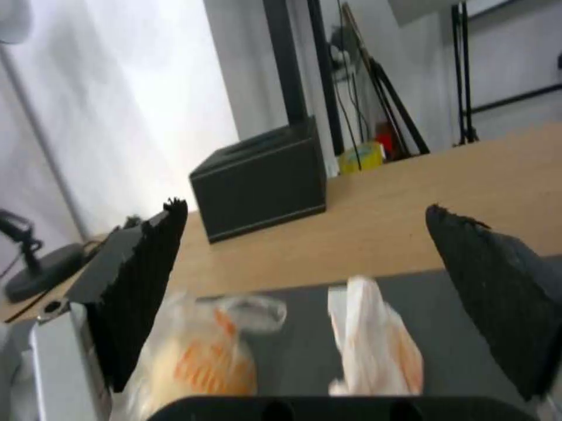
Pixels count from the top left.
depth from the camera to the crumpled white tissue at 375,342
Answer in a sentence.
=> In camera coordinates, the crumpled white tissue at 375,342 has a depth of 6.3 inches.
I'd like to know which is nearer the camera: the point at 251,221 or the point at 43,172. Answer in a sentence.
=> Between the point at 251,221 and the point at 43,172, the one that comes first in depth is the point at 251,221.
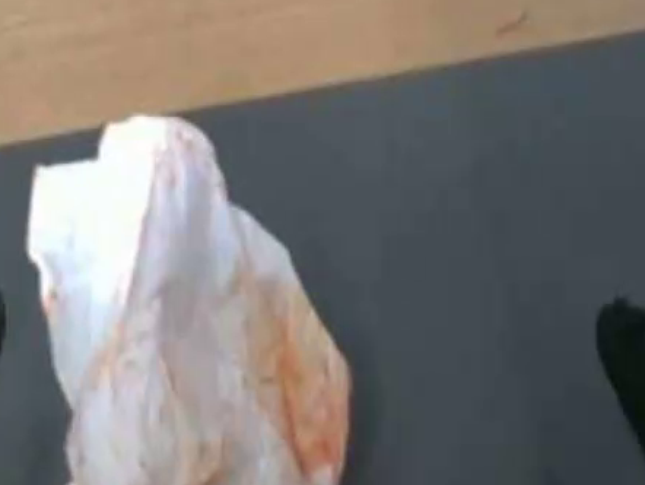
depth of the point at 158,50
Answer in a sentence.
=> In camera coordinates, the point at 158,50 has a depth of 9.2 inches.
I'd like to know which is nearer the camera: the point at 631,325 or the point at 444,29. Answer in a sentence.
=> Between the point at 631,325 and the point at 444,29, the one that comes first in depth is the point at 631,325.
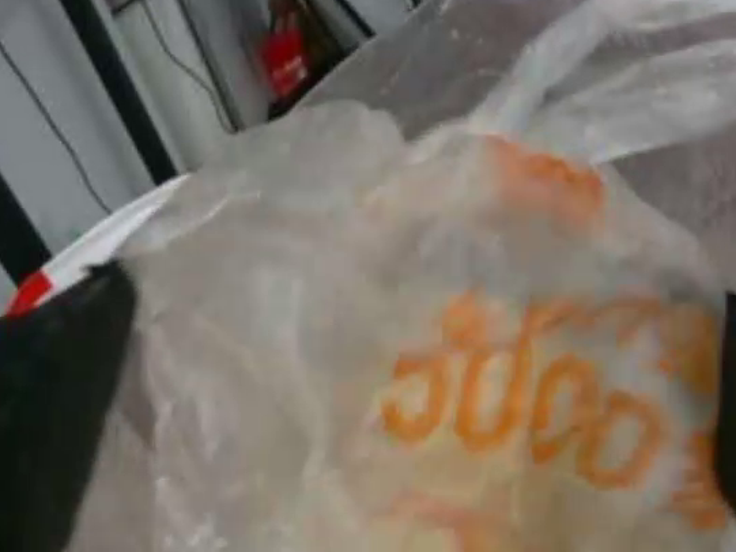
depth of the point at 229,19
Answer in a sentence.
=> In camera coordinates, the point at 229,19 has a depth of 88.7 inches.
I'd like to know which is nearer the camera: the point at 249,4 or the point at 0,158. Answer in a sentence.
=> Between the point at 249,4 and the point at 0,158, the one that comes first in depth is the point at 0,158.
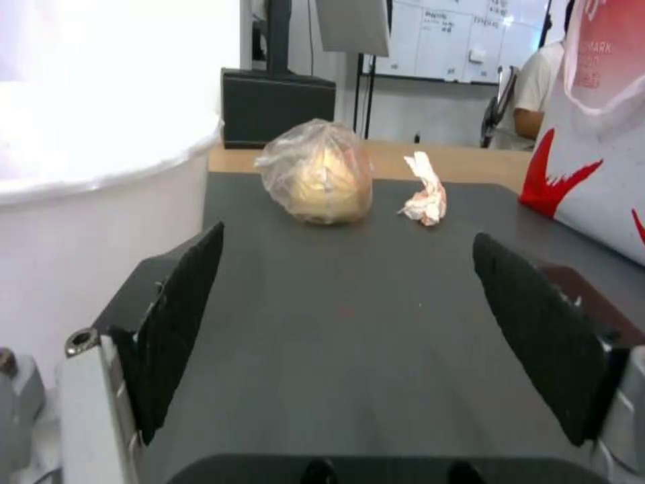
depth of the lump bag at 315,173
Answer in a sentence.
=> In camera coordinates, the lump bag at 315,173 has a depth of 12.7 inches.
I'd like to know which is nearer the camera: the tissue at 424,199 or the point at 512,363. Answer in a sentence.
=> Between the tissue at 424,199 and the point at 512,363, the one that comes first in depth is the point at 512,363.
